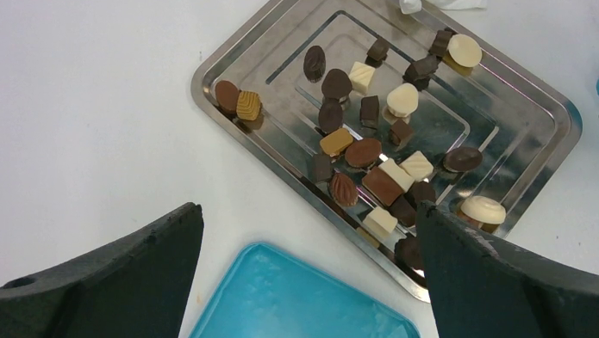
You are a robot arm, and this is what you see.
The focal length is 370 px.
> Please compare the teal lid near (x=302, y=316) and the table near (x=71, y=83) and say which is nearer to the camera.
A: the table B: the teal lid
B
> More than 20 centimeters between the camera and point (x=469, y=278)?
A: No B: Yes
A
> how far away is point (x=256, y=317) from the camera in this shot
A: 21.4 centimeters B: 13.2 centimeters C: 34.8 centimeters
C
> Give the 3D distance separating the table near (x=71, y=83) and the teal lid near (x=302, y=316).
A: 17.2 centimeters B: 36.1 centimeters
B
> Quick one: point (x=47, y=123) nearer the lens than point (x=426, y=221)?
A: No B: Yes
A
> Is point (x=293, y=251) nearer than 90 centimeters to the camera or not?
A: Yes B: No
A
> What is the Euclidean distance between point (x=243, y=337) and point (x=293, y=251)?
A: 5.2 centimeters B: 8.9 centimeters
B
> Calculate the distance from point (x=256, y=317) to point (x=47, y=123).
A: 58.4 centimeters B: 31.2 centimeters C: 16.7 centimeters
B
